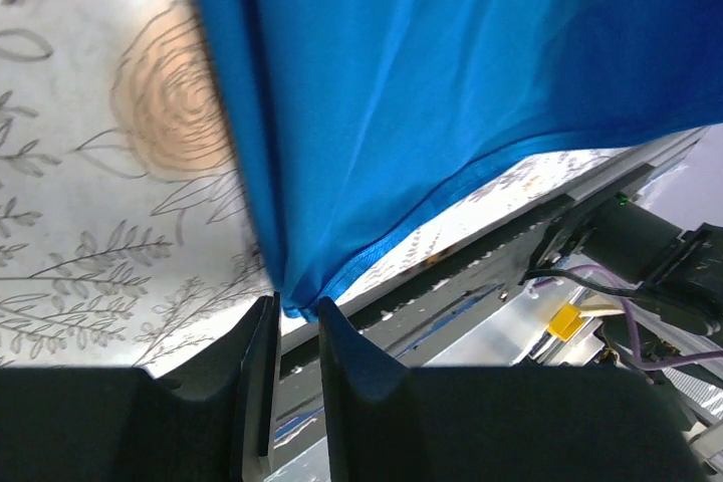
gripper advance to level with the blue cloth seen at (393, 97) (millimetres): 41
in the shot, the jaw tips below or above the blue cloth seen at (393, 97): below
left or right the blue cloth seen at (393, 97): right
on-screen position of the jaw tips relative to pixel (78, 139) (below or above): below
